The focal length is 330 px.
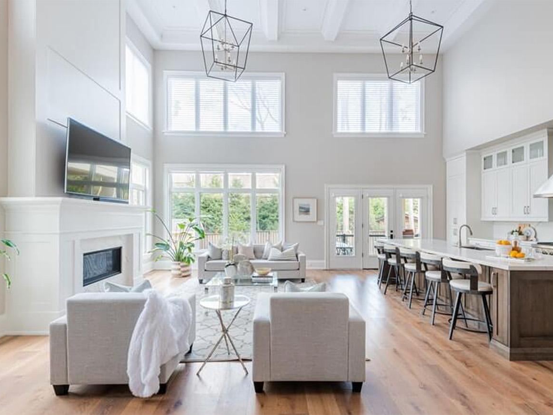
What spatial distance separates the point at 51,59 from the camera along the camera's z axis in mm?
4303

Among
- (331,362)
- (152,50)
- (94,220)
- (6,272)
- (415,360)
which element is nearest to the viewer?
(331,362)

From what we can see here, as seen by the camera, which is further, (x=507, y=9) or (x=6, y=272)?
(x=507, y=9)

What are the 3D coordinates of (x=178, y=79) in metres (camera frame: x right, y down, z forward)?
(-2.51, -3.29, 8.67)

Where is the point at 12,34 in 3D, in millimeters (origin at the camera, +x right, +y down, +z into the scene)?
(-3139, -2056, 4070)

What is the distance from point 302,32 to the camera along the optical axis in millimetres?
8171

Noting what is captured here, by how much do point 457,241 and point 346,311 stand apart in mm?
6925

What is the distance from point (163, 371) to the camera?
2.63 m

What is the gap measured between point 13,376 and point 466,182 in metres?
8.44

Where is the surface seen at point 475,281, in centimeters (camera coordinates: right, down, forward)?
(216, 80, 355)

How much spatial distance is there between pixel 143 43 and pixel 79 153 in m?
4.55

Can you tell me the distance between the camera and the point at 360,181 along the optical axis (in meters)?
8.66

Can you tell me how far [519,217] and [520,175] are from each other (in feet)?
2.69

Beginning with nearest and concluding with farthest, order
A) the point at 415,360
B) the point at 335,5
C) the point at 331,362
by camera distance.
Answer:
the point at 331,362 → the point at 415,360 → the point at 335,5

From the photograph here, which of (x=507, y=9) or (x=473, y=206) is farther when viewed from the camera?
(x=473, y=206)

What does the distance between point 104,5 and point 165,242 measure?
488 cm

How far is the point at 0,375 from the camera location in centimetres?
300

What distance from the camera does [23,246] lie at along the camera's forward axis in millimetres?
4030

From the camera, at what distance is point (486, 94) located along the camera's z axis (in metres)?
6.83

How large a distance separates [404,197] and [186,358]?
7080 millimetres

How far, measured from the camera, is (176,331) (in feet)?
8.93

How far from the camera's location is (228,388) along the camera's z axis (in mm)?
2718
